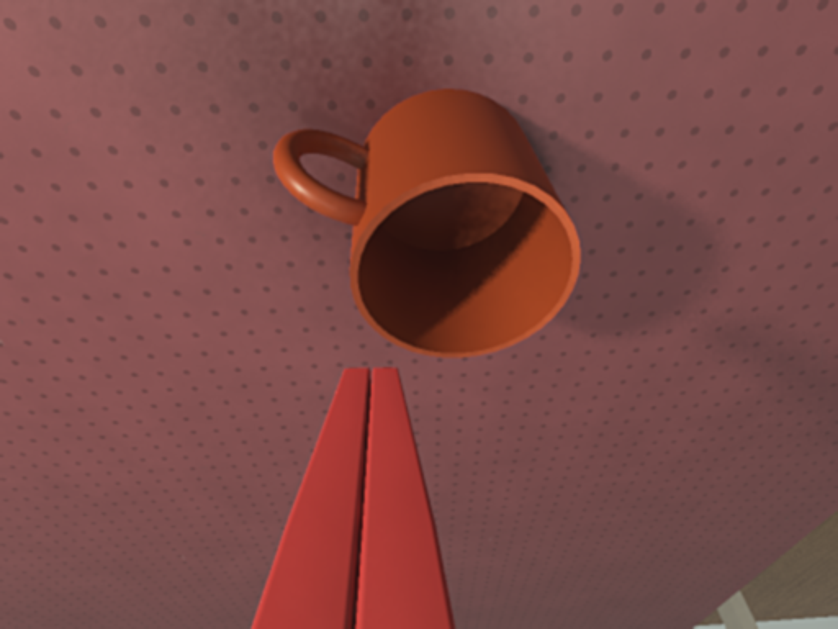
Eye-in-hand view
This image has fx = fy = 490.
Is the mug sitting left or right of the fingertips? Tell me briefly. The mug? right.
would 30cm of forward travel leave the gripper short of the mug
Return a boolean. False
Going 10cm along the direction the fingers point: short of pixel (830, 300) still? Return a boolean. True
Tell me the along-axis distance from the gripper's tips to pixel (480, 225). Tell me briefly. About 14.4cm, forward only.
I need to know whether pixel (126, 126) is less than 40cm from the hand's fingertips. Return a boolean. True
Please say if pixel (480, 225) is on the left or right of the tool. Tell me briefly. Right, no doubt.
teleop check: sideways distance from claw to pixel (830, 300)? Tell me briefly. 29.2cm to the right or so.
